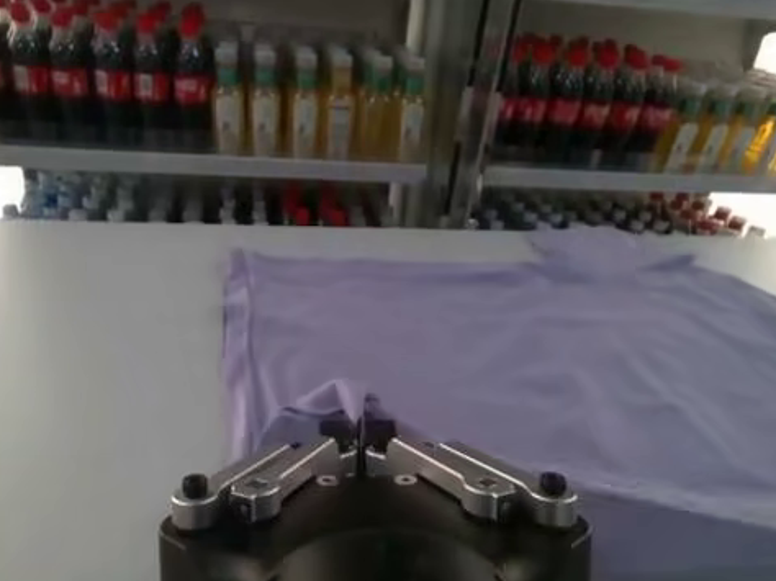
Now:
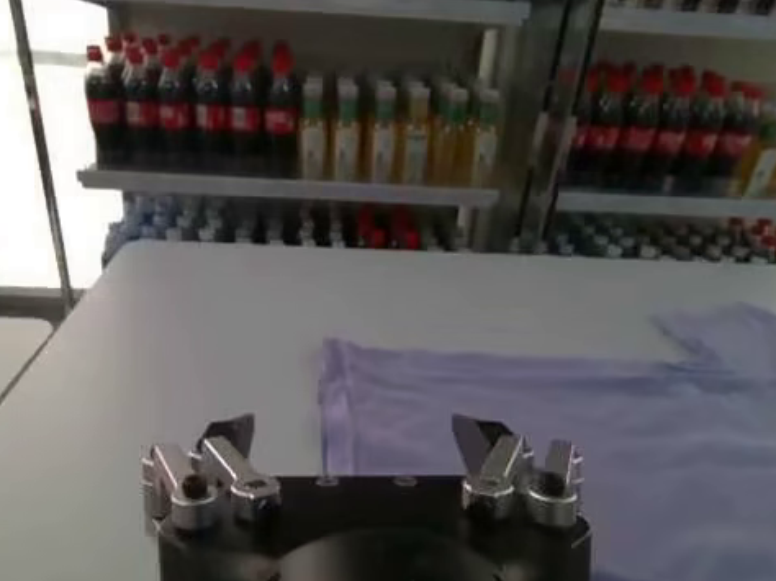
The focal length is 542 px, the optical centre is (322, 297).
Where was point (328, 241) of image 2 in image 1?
[250, 220]
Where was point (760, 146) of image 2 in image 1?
[679, 120]
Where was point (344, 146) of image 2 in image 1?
[263, 117]
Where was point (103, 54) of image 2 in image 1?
out of view
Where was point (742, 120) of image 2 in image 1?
[662, 93]
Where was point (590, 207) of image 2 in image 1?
[518, 182]
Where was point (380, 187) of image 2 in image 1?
[303, 162]
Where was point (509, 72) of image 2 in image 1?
[437, 40]
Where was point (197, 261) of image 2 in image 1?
[74, 244]
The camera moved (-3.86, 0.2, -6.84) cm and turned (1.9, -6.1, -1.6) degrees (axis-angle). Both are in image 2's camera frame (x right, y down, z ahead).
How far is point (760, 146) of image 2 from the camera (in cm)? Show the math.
In image 1: (679, 120)
Lens distortion: small
Corrected for the turn = (679, 120) rotated by (-1.9, 6.1, 1.6) degrees = (769, 138)
Disparity in x = 769 − 760 = 9 px, too small to triangulate
Depth ≈ 115.0 cm
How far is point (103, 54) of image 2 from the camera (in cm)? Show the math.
In image 1: out of view, so can't triangulate
Depth ≈ 107.3 cm
